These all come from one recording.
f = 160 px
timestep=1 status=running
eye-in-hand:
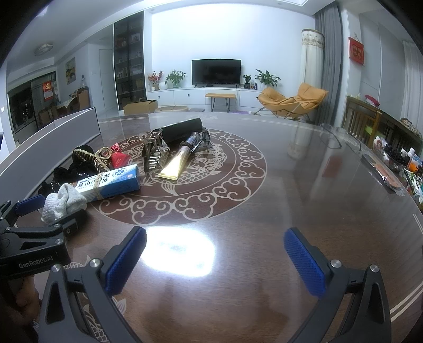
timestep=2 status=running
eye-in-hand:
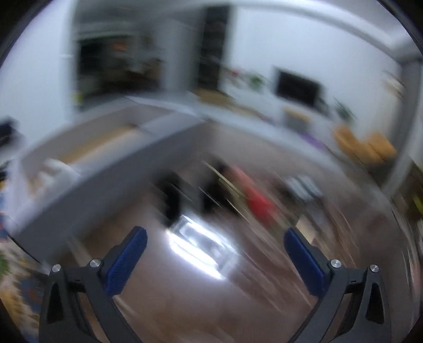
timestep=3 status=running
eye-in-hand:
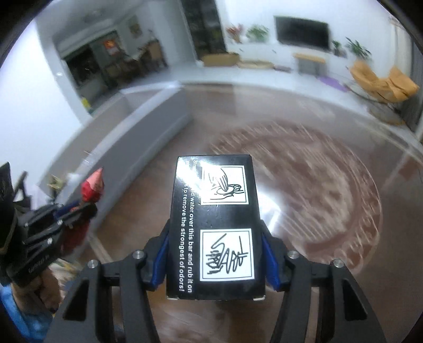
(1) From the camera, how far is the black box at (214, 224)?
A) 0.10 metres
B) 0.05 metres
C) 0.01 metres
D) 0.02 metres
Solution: A
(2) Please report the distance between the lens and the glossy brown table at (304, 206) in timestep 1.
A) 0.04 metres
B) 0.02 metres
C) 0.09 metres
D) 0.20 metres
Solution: D
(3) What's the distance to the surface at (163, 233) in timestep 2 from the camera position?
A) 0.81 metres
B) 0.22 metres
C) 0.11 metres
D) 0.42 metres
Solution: B
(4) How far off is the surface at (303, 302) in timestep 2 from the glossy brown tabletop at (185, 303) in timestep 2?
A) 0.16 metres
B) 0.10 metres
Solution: A
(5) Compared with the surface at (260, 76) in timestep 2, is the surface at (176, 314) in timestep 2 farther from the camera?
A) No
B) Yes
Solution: A
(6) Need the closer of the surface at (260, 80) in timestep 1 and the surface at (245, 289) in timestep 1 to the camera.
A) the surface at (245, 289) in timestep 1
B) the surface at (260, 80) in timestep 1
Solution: A
